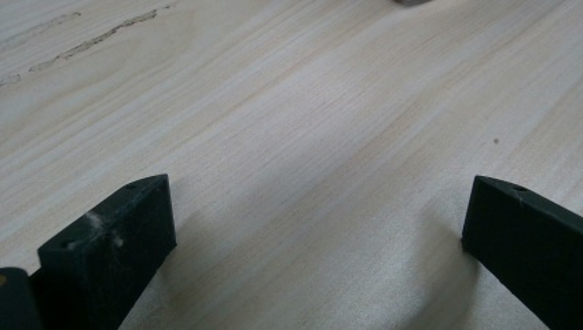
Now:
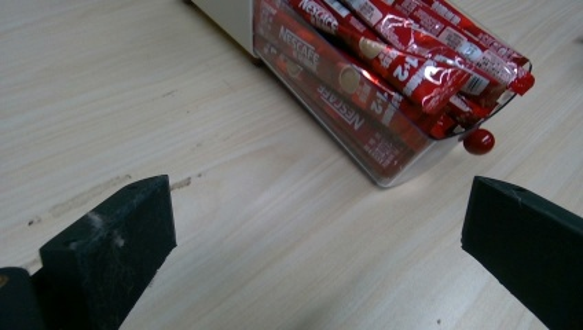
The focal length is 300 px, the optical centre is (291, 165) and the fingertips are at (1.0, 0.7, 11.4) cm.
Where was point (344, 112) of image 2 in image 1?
out of view
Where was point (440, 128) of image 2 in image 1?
out of view
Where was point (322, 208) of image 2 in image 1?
[329, 29]
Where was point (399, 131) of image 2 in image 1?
out of view
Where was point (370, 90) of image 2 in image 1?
out of view
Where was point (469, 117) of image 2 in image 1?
out of view
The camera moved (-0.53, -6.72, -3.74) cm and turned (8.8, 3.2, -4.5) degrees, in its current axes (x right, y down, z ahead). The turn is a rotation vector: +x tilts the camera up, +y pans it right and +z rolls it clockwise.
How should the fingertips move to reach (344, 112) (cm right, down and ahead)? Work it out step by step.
Match in image 1: out of view, so can't triangulate
Depth by eye ≈ 19.2 cm
Right of the camera = (x - centre x) * depth / focal length = (344 - 291) * 19.2 / 300 = 3.4 cm
Down from the camera = (y - centre y) * depth / focal length = (112 - 165) * 19.2 / 300 = -3.4 cm
Offset = (right, down, depth) - fingertips = (3.4, -3.4, 19.2) - (1.0, 0.7, 11.4) = (2.4, -4.1, 7.8) cm
Between the fingers? no
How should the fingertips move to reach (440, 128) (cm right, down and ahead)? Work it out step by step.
Match in image 1: out of view, so can't triangulate
Depth by eye ≈ 15.8 cm
Right of the camera = (x - centre x) * depth / focal length = (440 - 291) * 15.8 / 300 = 7.8 cm
Down from the camera = (y - centre y) * depth / focal length = (128 - 165) * 15.8 / 300 = -1.9 cm
Offset = (right, down, depth) - fingertips = (7.8, -1.9, 15.8) - (1.0, 0.7, 11.4) = (6.8, -2.6, 4.4) cm
Between the fingers? no
